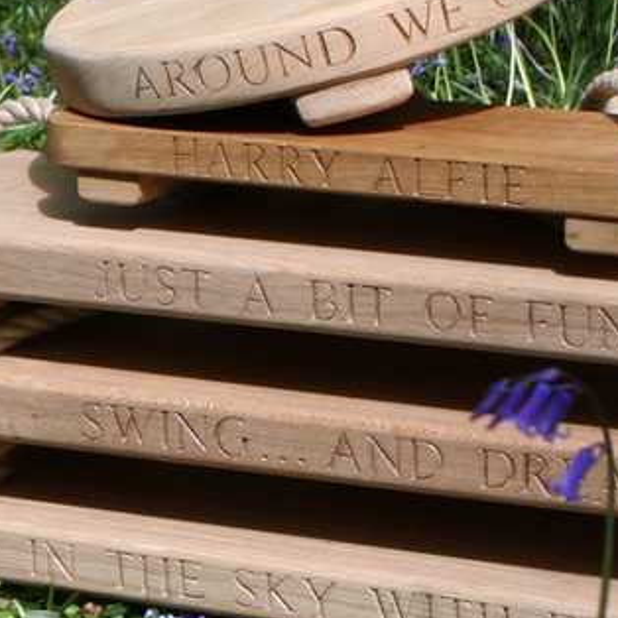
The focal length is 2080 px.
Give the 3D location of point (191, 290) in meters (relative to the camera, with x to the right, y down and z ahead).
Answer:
(-0.15, -0.02, 2.73)

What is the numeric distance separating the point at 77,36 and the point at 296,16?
375 mm

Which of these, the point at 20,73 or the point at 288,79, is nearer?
the point at 288,79

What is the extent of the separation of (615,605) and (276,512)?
561 mm

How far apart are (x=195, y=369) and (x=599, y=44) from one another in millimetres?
1911

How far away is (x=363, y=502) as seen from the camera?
2.98 meters

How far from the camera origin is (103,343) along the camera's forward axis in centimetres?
307

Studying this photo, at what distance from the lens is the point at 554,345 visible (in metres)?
2.56

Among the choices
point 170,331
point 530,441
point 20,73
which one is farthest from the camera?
point 20,73

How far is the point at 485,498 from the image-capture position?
2.65 meters

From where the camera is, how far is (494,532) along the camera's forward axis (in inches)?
113

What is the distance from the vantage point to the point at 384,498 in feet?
9.80

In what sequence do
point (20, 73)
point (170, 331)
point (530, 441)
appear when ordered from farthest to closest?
point (20, 73)
point (170, 331)
point (530, 441)

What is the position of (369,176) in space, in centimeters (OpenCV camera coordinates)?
(8, -17, 263)

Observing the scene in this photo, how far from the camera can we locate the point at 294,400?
2764 millimetres

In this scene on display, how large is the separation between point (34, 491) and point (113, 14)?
2.30 ft

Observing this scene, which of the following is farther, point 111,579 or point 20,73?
point 20,73

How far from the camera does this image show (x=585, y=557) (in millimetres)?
2774

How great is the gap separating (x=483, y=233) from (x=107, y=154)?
1.69ft

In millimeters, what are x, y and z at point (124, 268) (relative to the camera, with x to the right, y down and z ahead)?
(-242, -53, 2767)

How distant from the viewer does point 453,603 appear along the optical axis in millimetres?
2675

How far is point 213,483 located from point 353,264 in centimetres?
56
